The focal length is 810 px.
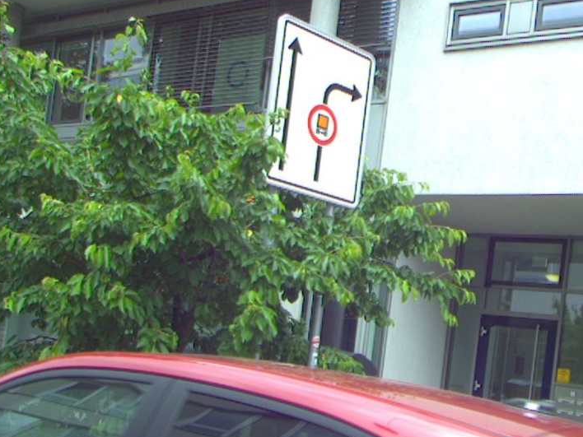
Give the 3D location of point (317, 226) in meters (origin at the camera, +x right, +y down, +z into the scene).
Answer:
(0.25, 0.09, 7.62)

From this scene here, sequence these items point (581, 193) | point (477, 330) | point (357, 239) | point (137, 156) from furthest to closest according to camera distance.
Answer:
point (477, 330) → point (581, 193) → point (357, 239) → point (137, 156)

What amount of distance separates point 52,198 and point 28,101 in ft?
2.29

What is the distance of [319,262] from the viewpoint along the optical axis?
5.80 metres

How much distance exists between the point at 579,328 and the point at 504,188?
6.72 m

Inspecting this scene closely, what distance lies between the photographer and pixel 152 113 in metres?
5.94

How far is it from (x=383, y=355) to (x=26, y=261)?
6.60m

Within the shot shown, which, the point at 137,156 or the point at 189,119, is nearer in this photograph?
the point at 189,119

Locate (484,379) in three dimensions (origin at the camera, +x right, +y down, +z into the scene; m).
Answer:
(3.18, 2.54, 12.98)

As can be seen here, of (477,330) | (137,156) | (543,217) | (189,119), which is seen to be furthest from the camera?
(477,330)

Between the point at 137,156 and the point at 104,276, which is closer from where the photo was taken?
the point at 104,276

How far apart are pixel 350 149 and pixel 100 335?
7.46ft

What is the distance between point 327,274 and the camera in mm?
5728

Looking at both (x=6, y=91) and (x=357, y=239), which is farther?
(x=357, y=239)

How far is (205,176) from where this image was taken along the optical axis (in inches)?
219

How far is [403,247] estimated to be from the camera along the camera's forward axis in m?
7.06

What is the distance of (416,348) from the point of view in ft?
41.3

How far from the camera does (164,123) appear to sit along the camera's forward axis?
5.61 metres

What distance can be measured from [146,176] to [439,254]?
2609mm

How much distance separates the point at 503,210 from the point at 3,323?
23.9 ft

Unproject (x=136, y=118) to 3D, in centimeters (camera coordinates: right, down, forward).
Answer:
(-107, -65, 590)

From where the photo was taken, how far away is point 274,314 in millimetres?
5422

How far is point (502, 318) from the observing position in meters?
12.9
